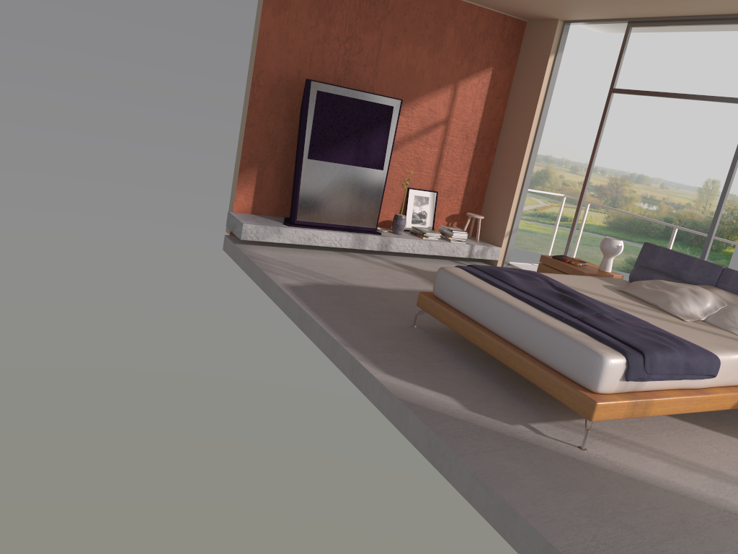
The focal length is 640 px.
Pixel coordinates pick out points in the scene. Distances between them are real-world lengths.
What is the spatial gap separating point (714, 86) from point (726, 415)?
21.6 metres

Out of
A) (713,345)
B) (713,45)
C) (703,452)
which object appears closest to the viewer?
(703,452)

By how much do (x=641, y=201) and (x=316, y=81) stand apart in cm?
2015

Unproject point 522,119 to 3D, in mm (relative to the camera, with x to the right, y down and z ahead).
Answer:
(1983, -2029, 8236)

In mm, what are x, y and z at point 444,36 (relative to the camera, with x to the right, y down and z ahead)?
(916, -2925, 7777)

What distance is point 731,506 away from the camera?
3443 mm

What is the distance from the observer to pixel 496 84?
8.34m

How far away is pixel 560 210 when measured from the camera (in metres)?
8.77

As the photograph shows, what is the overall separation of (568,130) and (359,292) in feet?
66.1

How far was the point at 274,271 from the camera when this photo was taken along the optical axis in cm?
620

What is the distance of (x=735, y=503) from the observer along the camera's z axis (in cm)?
347

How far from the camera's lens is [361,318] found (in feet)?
17.4

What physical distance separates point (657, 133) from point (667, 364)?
21977 mm

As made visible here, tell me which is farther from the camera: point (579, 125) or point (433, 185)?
point (579, 125)

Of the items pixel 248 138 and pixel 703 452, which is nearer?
pixel 703 452

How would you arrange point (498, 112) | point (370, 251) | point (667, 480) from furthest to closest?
point (498, 112) → point (370, 251) → point (667, 480)

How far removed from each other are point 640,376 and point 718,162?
22.7 metres

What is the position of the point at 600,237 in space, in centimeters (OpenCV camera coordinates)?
(885, -150, 2442)

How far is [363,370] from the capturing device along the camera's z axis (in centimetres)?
433

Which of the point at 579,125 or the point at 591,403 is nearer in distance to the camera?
the point at 591,403

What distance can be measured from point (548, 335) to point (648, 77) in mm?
22187

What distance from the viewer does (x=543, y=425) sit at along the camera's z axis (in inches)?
157

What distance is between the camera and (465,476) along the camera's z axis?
333 cm
